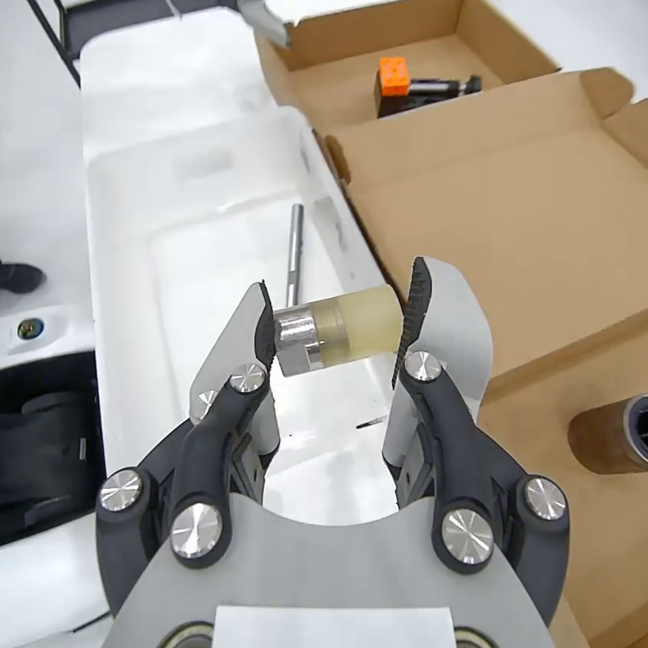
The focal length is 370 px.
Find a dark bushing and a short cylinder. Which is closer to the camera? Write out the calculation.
Dark bushing: at (633, 430), depth ≈ 23.8 cm
Short cylinder: at (337, 338), depth ≈ 12.0 cm
Comparison: 12.0 < 23.8
Closer: short cylinder
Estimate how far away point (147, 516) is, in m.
0.07
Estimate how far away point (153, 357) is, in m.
0.33
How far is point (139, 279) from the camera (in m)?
0.37
